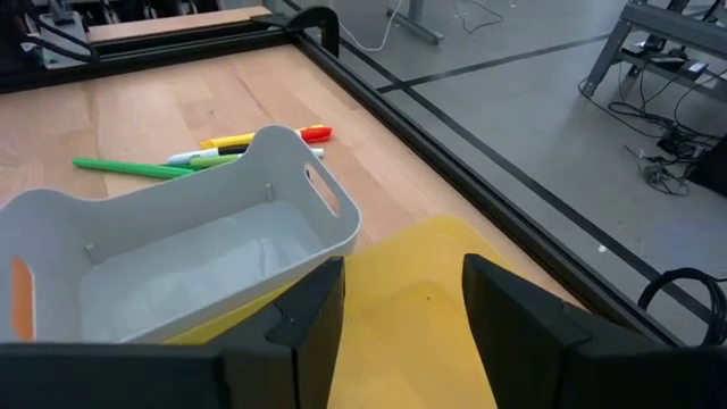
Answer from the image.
1. gripper-frame offset to the yellow tray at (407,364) (mm)? Use signs: + is right and up and forward.
[+18, -133, +101]
